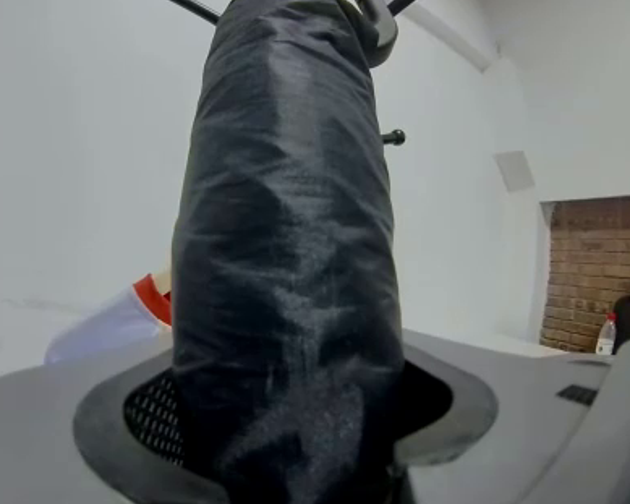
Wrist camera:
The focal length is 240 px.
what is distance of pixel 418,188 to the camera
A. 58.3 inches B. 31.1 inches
B
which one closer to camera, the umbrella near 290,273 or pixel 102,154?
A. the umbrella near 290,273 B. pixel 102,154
A
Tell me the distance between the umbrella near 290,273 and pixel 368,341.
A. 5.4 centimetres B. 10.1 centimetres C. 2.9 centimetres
C
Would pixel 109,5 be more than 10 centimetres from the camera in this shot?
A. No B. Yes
B
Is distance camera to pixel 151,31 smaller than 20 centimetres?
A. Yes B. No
B
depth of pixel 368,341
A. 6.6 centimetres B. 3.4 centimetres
A
